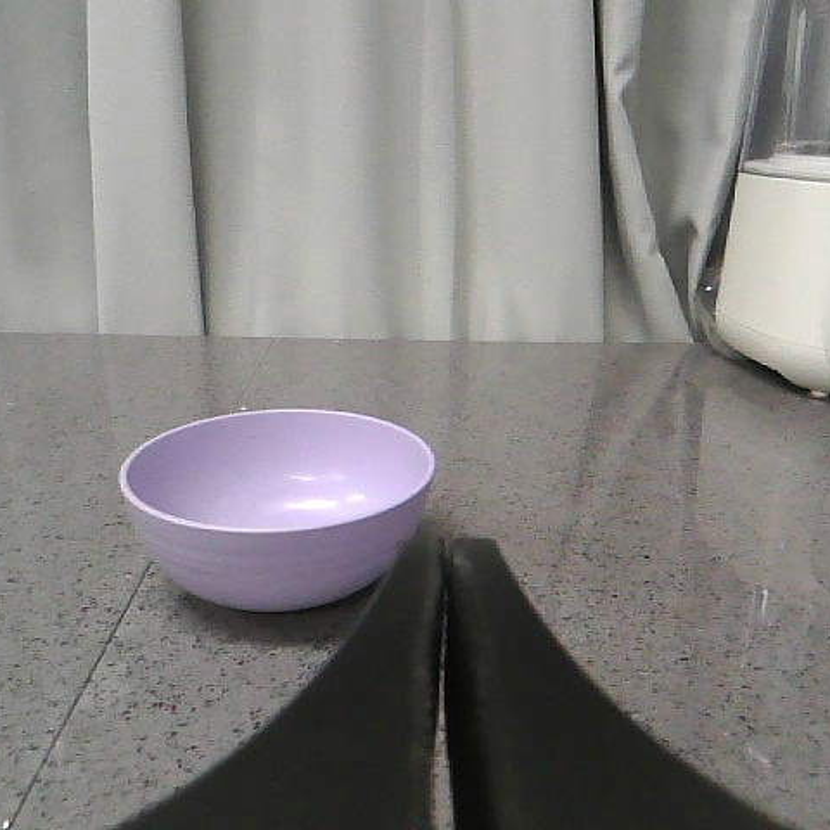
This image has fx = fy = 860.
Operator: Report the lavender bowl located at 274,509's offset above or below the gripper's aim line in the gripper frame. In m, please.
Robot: Go 0.139 m down.
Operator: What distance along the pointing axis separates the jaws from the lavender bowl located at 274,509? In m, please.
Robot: The lavender bowl located at 274,509 is 0.277 m ahead.
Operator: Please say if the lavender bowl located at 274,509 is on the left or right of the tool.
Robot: Going by the photo, left.
